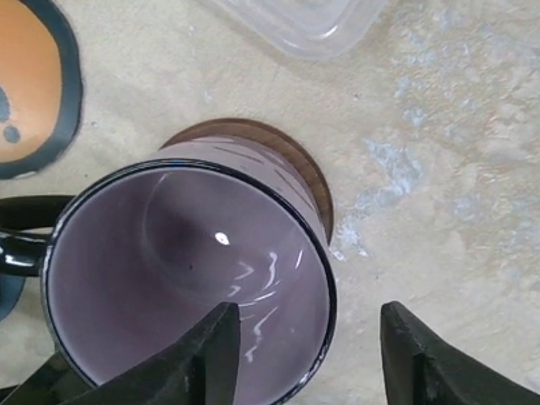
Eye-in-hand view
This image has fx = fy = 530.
Straight-line check: does the dark brown coaster near (x=261, y=134) lie more than 6 centimetres from the fingertips? Yes or no?
Answer: Yes.
Considering only the image's vertical axis, to reach the mauve-grey cup, which way does the dark brown coaster near (x=261, y=134) need to move?
Answer: down
Is the mauve-grey cup offset to the right relative to the end effector? Yes or no?
Answer: No.
